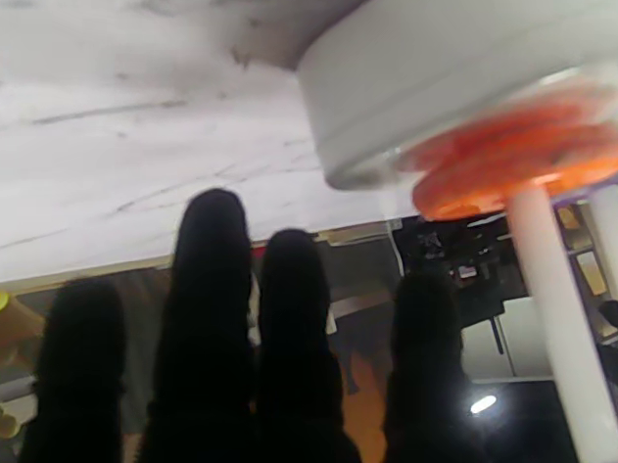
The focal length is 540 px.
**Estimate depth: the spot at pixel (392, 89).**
Somewhere near 11.2 centimetres.

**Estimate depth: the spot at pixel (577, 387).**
Somewhere near 12.2 centimetres.

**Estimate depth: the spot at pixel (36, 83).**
Somewhere near 11.8 centimetres.

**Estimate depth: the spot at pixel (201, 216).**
Somewhere near 12.0 centimetres.

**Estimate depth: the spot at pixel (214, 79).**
Somewhere near 13.8 centimetres.

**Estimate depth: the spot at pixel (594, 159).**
Somewhere near 11.0 centimetres.

